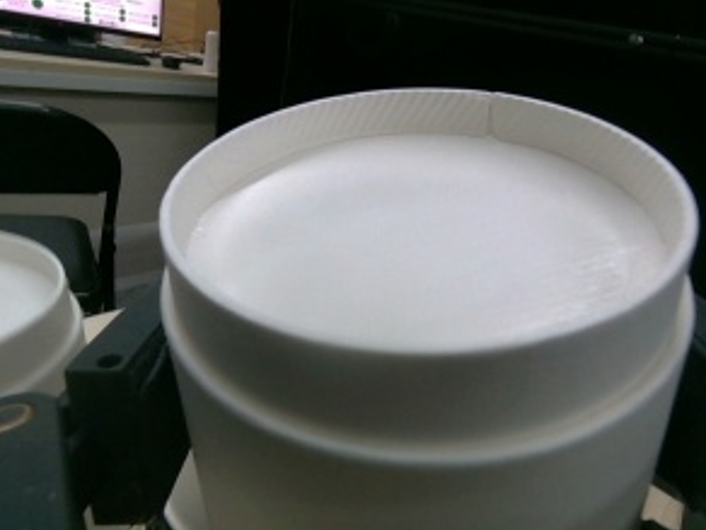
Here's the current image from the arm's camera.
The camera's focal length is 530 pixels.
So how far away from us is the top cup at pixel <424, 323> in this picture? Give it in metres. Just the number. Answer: 0.066
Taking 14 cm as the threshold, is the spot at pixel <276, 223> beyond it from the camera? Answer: no
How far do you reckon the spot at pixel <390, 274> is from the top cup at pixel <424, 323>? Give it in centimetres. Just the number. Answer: 1.1
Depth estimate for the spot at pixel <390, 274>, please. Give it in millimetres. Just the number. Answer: 74
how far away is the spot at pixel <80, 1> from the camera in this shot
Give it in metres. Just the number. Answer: 1.582
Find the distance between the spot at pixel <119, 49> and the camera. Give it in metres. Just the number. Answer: 1.730
